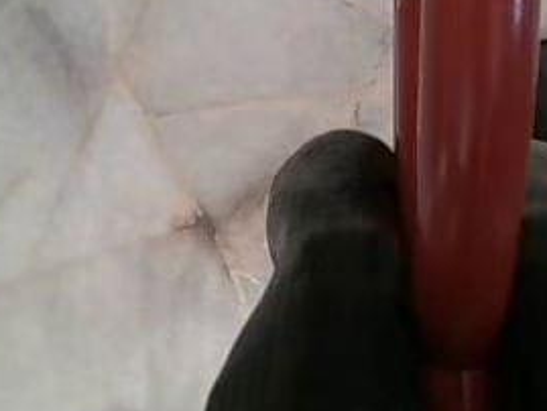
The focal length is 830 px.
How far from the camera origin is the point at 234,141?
668 millimetres

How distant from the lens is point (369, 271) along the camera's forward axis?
0.215ft

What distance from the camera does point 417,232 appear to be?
0.06 m

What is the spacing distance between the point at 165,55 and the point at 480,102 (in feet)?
2.05

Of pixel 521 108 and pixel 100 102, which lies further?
pixel 100 102

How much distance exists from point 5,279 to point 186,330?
0.544ft

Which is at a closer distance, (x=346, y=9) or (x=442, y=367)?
(x=442, y=367)

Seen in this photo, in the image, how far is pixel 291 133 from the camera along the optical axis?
0.66 metres

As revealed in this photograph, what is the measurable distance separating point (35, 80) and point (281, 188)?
25.53 inches

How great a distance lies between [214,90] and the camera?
0.66 m

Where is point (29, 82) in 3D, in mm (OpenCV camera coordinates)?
(-197, -102, 699)

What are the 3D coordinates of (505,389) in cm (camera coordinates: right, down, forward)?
(1.7, 1.4, 6.2)

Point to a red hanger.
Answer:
[472, 21]

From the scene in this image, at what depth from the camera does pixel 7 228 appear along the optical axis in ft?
2.43

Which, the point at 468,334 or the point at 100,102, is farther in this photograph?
the point at 100,102

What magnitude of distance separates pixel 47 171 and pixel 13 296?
0.12m

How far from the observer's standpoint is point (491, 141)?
60 mm

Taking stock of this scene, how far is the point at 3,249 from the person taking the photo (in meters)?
0.75
